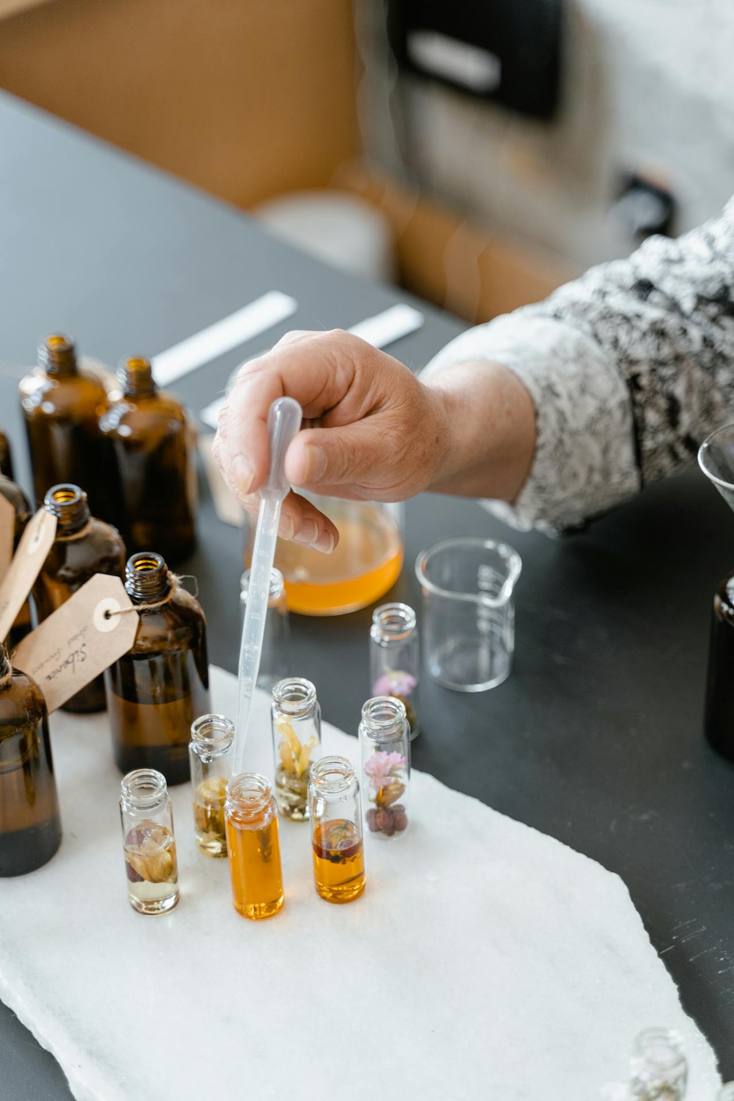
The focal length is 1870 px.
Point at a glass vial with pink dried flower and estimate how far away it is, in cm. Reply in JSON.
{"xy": [385, 766], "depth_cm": 71.4}
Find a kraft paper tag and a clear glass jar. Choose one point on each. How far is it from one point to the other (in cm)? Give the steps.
Kraft paper tag: at (79, 639), depth ≈ 71.0 cm
Clear glass jar: at (294, 743), depth ≈ 72.6 cm
Gap across the image ≈ 9.1 cm
Depth gap = 72.6 - 71.0 = 1.6 cm
Straight-line distance = √(gap across the image² + depth gap²) = √(9.1² + 1.6²) = 9.2 cm
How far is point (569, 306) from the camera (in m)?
0.858
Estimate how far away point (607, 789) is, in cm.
74.1
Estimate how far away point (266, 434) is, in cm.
68.5
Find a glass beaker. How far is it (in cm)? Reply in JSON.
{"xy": [469, 611], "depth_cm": 81.3}
